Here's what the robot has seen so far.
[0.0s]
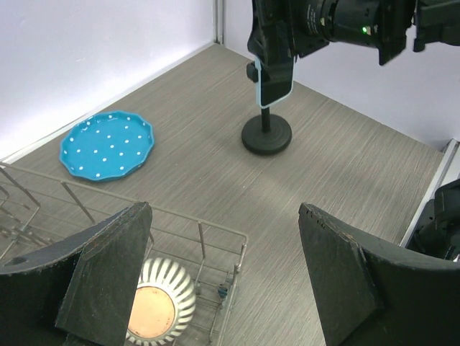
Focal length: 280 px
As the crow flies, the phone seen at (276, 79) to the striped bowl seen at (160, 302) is 0.372 m.
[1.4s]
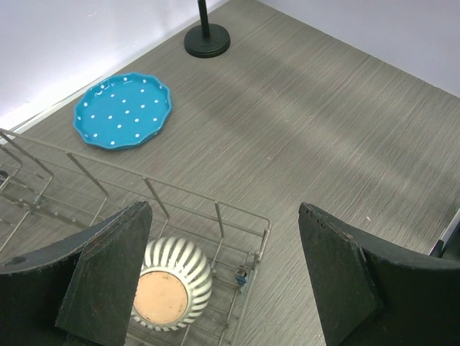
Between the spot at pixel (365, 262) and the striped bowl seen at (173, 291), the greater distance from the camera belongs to the striped bowl seen at (173, 291).
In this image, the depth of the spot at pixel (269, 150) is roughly 0.525 m.
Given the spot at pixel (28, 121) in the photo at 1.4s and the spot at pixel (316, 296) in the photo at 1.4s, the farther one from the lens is the spot at pixel (28, 121) in the photo at 1.4s.
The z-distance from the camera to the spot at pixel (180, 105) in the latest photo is 0.589 m.
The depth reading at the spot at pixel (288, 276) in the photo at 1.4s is 0.415 m.
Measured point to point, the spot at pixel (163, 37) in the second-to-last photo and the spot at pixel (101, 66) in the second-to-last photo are 0.198 m apart.
